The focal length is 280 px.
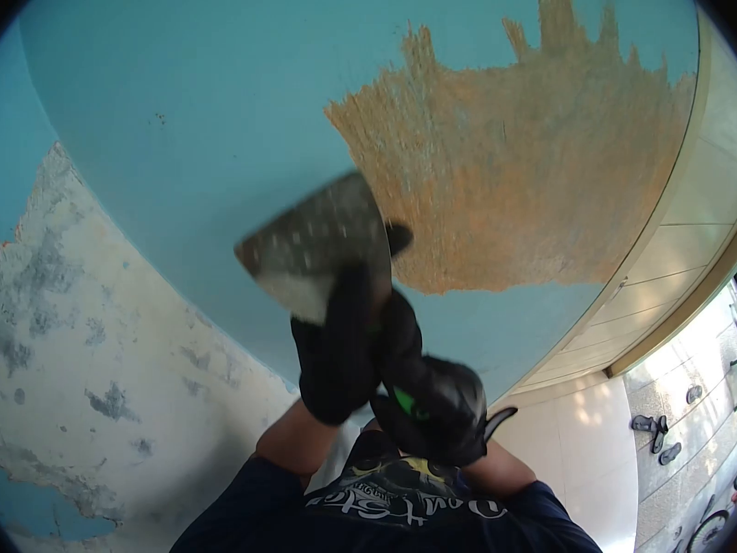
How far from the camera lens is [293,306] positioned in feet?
0.628

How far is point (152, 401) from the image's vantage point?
0.224 m

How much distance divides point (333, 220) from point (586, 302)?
439 millimetres

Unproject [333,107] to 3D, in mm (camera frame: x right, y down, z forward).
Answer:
(-21, -109, 158)

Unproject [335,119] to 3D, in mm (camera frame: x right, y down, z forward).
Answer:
(-21, -102, 164)

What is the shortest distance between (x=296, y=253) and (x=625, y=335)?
1.562 meters

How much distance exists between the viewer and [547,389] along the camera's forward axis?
1167mm

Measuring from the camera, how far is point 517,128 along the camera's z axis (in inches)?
6.45

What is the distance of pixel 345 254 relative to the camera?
184mm

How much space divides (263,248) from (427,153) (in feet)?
0.431

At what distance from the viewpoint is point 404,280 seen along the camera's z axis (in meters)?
0.302

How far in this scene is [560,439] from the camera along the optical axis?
113.4 cm

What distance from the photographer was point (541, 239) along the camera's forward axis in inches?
10.07

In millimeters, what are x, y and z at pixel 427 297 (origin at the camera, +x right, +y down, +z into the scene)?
(70, 25, 333)

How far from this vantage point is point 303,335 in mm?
197

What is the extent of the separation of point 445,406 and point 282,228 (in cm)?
17.1

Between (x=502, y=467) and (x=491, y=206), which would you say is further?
(x=502, y=467)

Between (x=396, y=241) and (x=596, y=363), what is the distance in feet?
5.317

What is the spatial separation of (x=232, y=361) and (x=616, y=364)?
185.1 cm
